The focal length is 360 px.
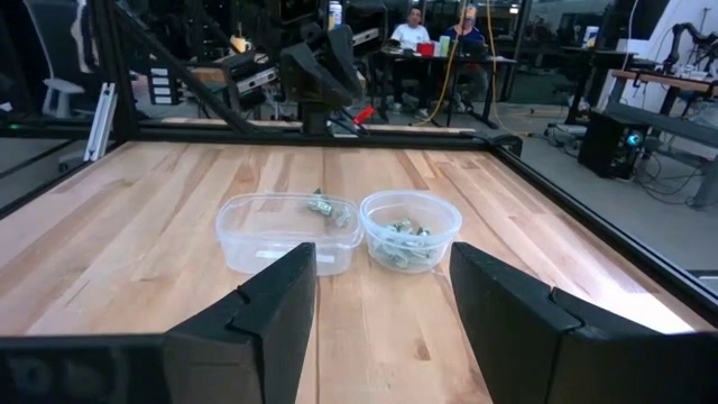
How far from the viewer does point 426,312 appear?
32.3 centimetres

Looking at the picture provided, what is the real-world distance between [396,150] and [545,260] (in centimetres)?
38.3

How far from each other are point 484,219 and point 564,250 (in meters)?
0.102

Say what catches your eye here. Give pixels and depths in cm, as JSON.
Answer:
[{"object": "table", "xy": [463, 60], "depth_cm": 342.4}]

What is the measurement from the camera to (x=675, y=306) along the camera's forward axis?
34.7 centimetres

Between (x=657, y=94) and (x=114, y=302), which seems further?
(x=657, y=94)

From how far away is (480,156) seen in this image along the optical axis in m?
0.726

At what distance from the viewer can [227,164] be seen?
2.003ft

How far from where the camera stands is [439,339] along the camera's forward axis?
0.973 feet

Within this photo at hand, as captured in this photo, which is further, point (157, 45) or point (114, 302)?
point (157, 45)

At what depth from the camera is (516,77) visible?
4.079 metres

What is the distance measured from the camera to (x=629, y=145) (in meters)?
2.768

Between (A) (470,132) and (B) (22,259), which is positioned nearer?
(B) (22,259)

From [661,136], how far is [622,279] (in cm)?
351.2

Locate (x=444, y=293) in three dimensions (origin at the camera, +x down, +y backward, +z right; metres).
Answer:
(0.087, -0.347, 0.084)

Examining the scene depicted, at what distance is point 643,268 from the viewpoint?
398 millimetres

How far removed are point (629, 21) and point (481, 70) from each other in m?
1.214

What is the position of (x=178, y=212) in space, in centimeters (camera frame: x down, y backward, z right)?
(1.4, -45.4, -22.0)
